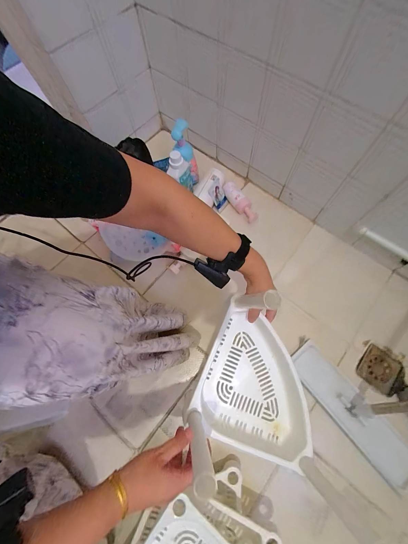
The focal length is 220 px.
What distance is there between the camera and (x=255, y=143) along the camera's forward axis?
75.6cm

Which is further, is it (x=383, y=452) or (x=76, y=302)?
(x=383, y=452)

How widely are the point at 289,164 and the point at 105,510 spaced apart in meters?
0.873

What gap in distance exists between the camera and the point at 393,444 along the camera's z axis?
0.574 m

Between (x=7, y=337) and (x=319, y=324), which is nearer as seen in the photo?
(x=7, y=337)

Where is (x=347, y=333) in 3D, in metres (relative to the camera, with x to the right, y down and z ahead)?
(0.454, 0.191, 0.682)

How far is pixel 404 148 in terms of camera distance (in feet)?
1.528

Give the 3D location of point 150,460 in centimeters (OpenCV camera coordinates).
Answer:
(-7.3, 26.2, 31.4)

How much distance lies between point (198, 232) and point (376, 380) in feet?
2.350

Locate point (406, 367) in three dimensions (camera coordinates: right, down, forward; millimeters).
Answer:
(608, 286, 647)

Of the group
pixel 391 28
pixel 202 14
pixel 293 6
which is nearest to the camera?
pixel 391 28

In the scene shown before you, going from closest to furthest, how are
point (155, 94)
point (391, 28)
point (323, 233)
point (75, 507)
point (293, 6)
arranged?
point (75, 507) < point (391, 28) < point (293, 6) < point (323, 233) < point (155, 94)

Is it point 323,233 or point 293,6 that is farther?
point 323,233

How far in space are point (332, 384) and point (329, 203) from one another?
55.5cm

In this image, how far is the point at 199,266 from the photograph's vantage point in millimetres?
397

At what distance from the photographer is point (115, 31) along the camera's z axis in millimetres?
798

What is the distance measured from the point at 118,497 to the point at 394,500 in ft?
2.346

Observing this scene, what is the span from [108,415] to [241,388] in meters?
0.407

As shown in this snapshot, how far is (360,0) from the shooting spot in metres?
0.354

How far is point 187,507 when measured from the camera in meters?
0.438

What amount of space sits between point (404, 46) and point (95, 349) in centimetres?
67.0

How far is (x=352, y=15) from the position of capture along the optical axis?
15.19 inches

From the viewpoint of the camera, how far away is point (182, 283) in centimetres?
77.2
